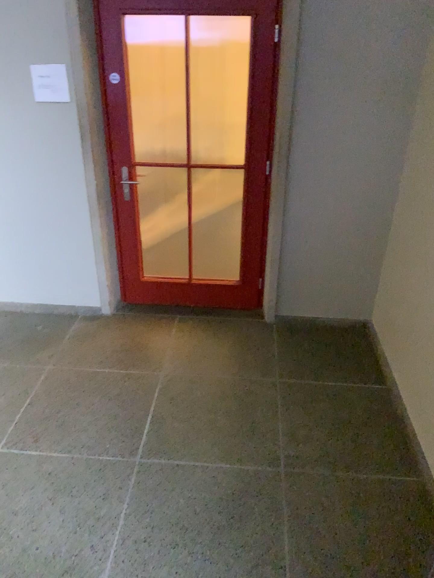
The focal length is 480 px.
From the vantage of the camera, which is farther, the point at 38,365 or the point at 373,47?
the point at 38,365

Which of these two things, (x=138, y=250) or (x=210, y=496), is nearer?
(x=210, y=496)

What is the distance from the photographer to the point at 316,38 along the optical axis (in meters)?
2.66

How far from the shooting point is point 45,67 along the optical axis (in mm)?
2832

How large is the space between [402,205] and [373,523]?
1.78 meters

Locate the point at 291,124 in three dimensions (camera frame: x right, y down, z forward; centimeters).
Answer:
(45, -95, 286)

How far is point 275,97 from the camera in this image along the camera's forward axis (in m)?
2.81

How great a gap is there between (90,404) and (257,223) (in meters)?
1.63

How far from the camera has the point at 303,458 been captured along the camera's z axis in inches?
95.6

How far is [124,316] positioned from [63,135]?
52.7 inches

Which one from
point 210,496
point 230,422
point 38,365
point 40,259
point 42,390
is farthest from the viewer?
point 40,259

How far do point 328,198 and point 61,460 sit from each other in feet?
7.14

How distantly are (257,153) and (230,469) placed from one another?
6.37 feet

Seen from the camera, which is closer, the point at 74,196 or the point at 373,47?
the point at 373,47

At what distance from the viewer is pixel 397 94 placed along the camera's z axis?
2750mm

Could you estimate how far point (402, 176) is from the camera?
2936 mm

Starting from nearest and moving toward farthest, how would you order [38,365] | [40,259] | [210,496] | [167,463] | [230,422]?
[210,496] → [167,463] → [230,422] → [38,365] → [40,259]

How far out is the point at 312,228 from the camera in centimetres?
318

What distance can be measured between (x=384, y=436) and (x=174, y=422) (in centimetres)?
114

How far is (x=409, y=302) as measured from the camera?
2.62 m

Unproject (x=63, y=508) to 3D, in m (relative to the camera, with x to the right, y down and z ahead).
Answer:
(-0.69, 1.02, 2.16)

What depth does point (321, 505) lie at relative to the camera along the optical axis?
2.19 metres

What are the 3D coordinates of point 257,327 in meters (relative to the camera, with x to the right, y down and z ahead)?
(0.30, 0.32, 3.47)
